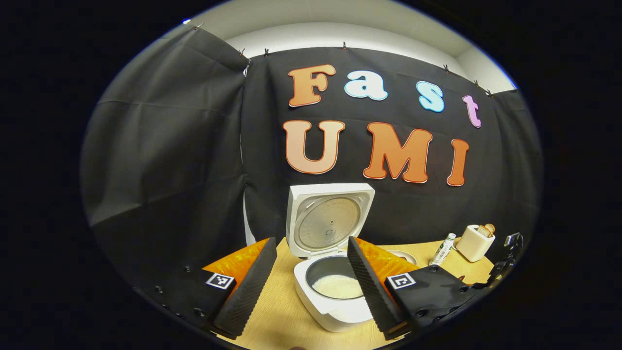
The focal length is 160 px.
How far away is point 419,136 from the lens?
0.639 m

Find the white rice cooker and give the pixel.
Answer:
(335, 311)

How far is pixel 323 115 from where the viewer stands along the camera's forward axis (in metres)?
0.749

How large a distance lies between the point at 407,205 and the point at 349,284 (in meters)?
0.559

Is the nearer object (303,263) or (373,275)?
(373,275)

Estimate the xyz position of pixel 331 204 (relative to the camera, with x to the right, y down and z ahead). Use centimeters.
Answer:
(4.8, 7.5, 35.5)

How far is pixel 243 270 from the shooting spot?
83mm

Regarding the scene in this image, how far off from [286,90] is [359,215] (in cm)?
84.2

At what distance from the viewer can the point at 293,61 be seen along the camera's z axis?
0.740 metres

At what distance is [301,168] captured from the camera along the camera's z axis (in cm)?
82.8

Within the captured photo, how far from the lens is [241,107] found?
84.2 cm

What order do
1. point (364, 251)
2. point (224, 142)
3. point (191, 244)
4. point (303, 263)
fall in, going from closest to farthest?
point (364, 251), point (303, 263), point (191, 244), point (224, 142)

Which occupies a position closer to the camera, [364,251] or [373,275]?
[373,275]

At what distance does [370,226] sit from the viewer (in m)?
0.757

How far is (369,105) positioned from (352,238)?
78.3 centimetres

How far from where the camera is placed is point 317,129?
76.9 cm

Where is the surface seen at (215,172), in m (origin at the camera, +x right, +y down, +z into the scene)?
(-0.488, -0.023, 0.699)

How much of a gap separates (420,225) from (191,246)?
1.209 metres

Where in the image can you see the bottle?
(442, 249)
